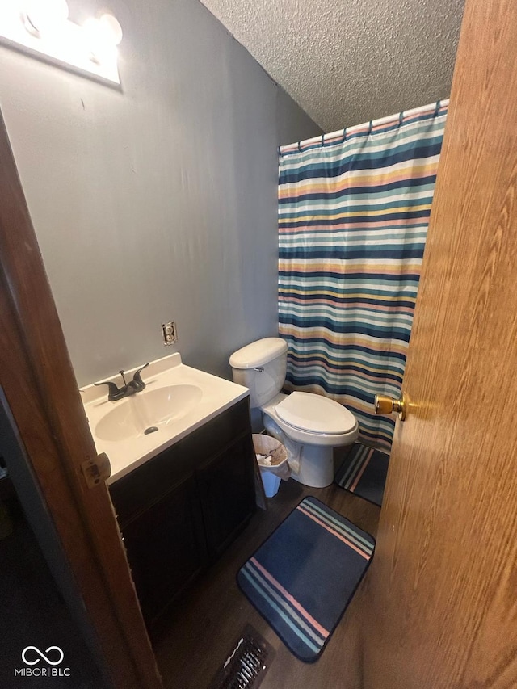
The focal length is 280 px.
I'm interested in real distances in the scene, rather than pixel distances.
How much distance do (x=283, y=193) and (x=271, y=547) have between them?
2.00 m

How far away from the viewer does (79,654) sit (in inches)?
40.8

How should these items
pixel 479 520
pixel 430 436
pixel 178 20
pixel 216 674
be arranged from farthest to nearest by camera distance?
pixel 178 20
pixel 216 674
pixel 430 436
pixel 479 520

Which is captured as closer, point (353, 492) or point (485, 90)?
point (485, 90)

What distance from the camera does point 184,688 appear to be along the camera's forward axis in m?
0.95

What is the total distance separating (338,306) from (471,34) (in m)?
1.38

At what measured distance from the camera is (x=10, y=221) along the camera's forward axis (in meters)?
0.36

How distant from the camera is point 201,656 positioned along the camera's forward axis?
3.35 ft

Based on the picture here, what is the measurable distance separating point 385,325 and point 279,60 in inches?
58.8

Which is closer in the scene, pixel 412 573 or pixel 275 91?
pixel 412 573

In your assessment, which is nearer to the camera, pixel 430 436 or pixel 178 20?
pixel 430 436

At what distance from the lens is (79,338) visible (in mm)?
1083

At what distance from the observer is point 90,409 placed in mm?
1102

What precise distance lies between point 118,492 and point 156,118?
4.59 ft

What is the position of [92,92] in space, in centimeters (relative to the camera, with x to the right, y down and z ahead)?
(-57, -87, 98)

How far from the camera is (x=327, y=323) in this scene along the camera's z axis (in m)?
1.88

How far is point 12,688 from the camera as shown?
3.14 ft

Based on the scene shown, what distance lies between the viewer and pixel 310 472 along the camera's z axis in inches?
66.2

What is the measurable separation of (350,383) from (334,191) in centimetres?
118

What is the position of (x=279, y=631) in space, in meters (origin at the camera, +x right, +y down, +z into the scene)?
(0.08, 1.09, 1.08)

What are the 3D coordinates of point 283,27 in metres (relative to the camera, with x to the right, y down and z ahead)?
(0.11, -1.43, 1.27)

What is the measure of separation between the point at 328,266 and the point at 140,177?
1.13m

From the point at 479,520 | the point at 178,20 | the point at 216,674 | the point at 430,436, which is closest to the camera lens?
the point at 479,520
